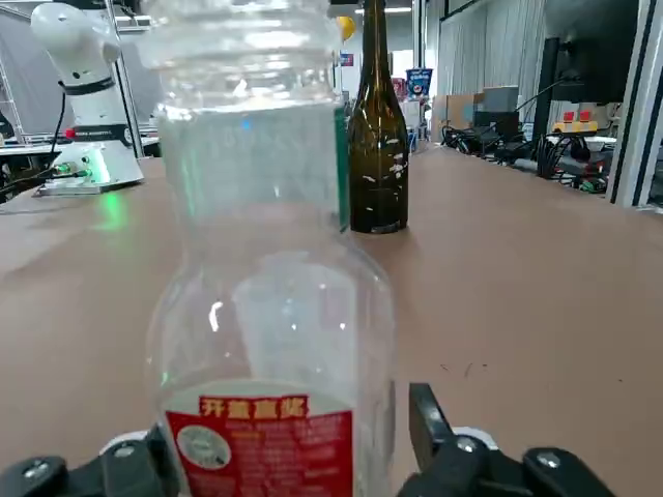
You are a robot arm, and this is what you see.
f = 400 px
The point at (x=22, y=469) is 9 cm above the table.
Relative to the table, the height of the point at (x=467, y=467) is 8 cm.
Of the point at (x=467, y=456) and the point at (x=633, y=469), the point at (x=467, y=456) is higher.
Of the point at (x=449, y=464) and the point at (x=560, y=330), the point at (x=449, y=464) is higher.
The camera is 18 cm above the table.
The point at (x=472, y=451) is 8 cm above the table.
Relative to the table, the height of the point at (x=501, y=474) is 8 cm.
